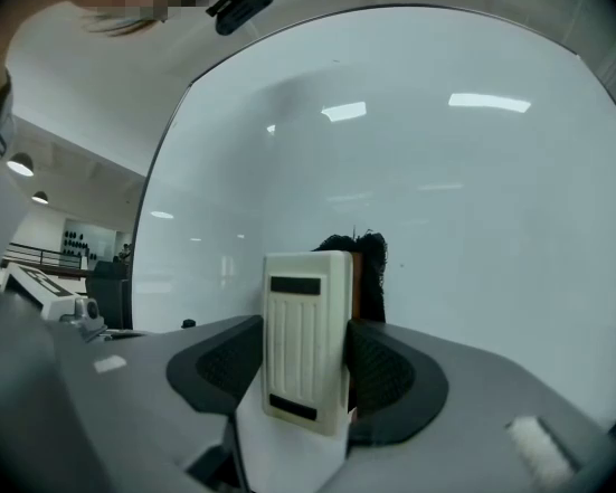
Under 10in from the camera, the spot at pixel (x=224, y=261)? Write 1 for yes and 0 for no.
1
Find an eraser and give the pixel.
(x=306, y=338)
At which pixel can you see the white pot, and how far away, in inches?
I can't find the white pot in this picture.
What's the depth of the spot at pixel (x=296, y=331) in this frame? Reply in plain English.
I'd estimate 3.3in.
